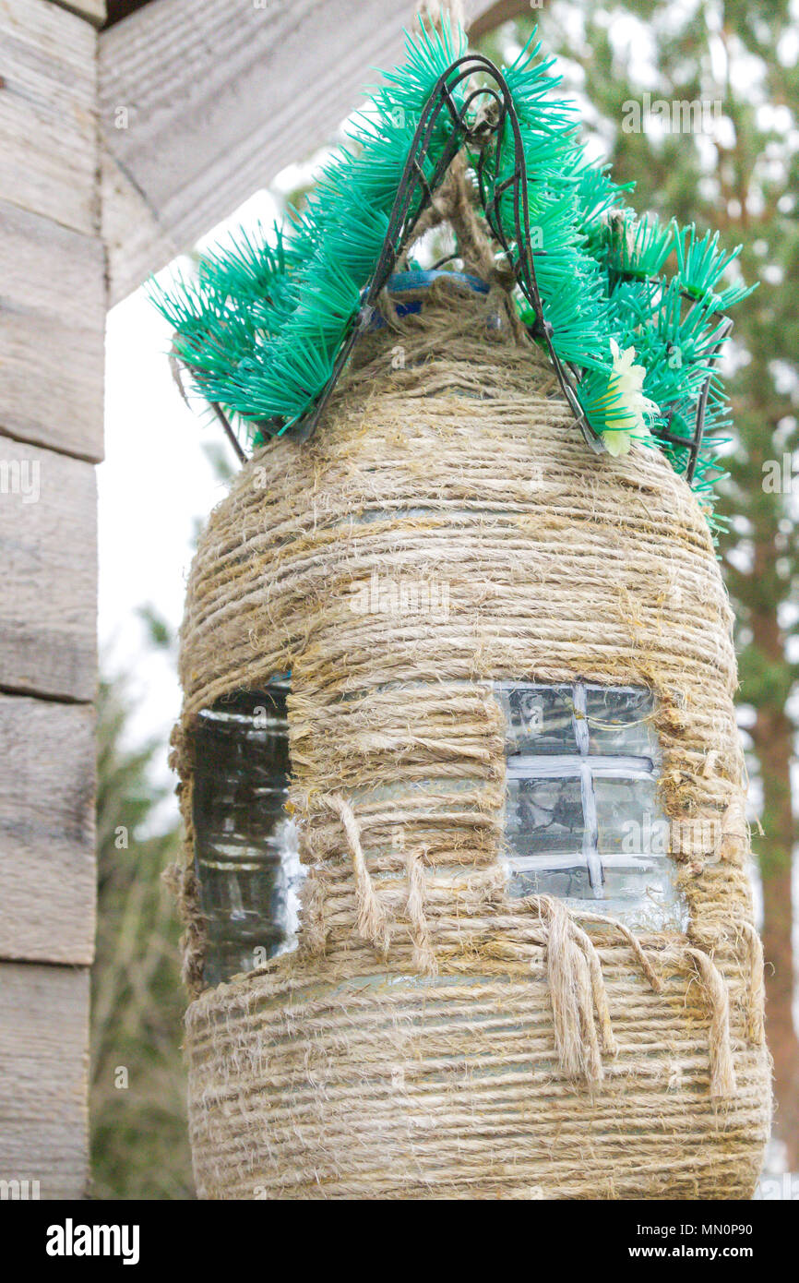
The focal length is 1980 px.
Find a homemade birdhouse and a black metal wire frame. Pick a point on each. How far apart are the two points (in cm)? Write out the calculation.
Homemade birdhouse: pixel (467, 685), depth: about 55.3 cm
Black metal wire frame: pixel (492, 200), depth: about 58.5 cm
Difference in the image plane: about 14.3 cm
Depth difference = 58.5 - 55.3 = 3.2 cm
Straight-line distance = sqrt(difference in the image plane^2 + depth difference^2) = sqrt(14.3^2 + 3.2^2) = 14.7 cm
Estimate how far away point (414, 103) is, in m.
0.569
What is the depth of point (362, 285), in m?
0.589
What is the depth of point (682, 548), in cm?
59.5
